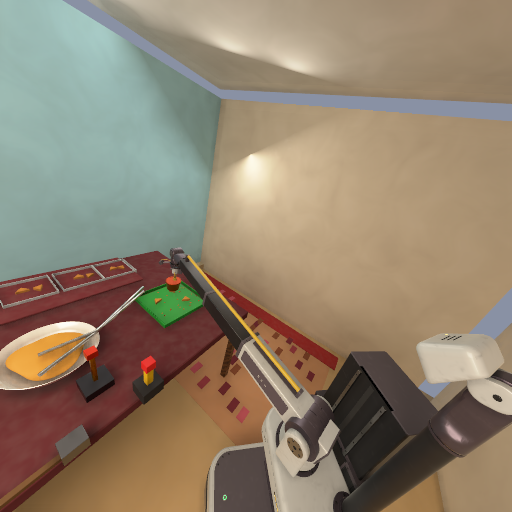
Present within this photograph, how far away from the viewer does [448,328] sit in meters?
1.652

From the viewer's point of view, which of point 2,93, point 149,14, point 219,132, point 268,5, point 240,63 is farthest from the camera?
point 219,132

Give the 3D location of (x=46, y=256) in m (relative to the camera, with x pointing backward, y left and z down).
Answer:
(-1.627, 1.763, 0.004)

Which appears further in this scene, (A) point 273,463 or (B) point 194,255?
(B) point 194,255

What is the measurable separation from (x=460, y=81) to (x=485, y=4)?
0.579 meters

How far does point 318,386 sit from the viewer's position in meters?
1.842

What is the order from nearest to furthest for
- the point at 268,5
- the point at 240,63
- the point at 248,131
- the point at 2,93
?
the point at 268,5
the point at 2,93
the point at 240,63
the point at 248,131

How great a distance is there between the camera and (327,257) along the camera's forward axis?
207.7cm

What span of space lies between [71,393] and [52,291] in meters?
0.738

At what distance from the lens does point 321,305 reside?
7.351 ft

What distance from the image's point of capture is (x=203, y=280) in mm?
1011

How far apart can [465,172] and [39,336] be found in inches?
109.50

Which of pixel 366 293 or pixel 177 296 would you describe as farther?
pixel 366 293

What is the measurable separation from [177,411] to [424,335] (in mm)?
2174

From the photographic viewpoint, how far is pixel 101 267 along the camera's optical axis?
1.517 metres

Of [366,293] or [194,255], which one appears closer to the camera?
[366,293]

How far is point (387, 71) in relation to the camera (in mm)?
1240

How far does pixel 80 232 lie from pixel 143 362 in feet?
5.321

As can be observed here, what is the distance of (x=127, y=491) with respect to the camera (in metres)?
1.048

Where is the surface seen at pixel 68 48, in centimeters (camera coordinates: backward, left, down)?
(-128.5, 124.6, -137.9)

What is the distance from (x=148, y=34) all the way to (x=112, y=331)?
2.229 m

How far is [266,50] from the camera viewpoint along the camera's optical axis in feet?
4.423

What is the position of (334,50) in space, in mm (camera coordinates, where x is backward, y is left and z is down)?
(-1174, -477, -1248)
